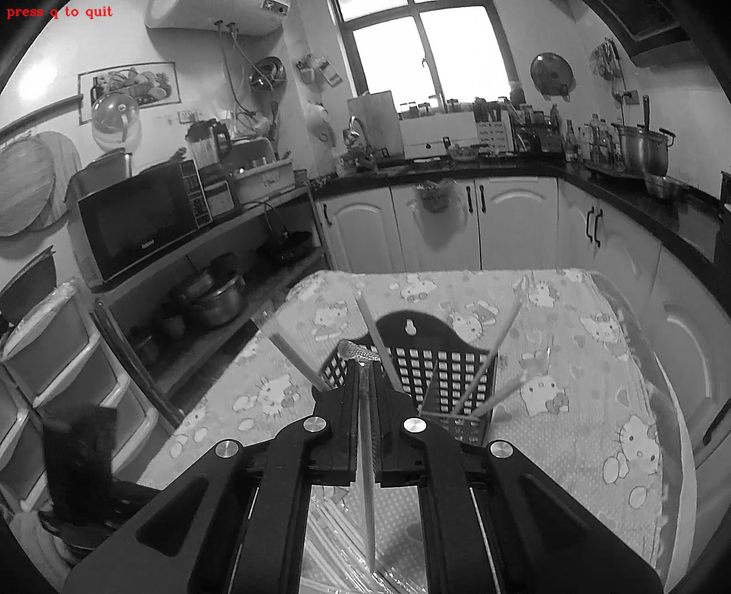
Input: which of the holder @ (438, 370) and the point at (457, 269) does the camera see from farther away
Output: the point at (457, 269)
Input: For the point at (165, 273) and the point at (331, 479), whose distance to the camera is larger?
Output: the point at (165, 273)
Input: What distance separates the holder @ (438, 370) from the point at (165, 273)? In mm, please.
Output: 1215mm
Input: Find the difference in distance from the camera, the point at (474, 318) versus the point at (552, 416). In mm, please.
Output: 202mm
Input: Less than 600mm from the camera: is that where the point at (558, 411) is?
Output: yes
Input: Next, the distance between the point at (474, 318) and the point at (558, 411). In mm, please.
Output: 232mm
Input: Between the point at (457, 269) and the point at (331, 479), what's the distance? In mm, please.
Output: 1419mm
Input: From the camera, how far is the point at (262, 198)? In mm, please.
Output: 1162mm
